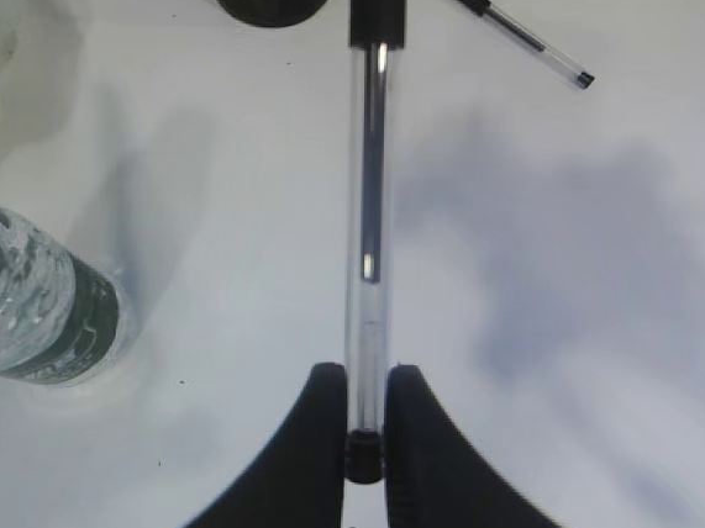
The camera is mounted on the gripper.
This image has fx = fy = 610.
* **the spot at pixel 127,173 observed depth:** 35.2 cm.
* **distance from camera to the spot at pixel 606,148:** 37.2 cm.
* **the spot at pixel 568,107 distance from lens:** 37.9 cm.
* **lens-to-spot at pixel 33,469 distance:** 30.4 cm.
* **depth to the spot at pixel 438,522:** 7.0 cm.
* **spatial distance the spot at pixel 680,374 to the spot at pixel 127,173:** 32.9 cm.
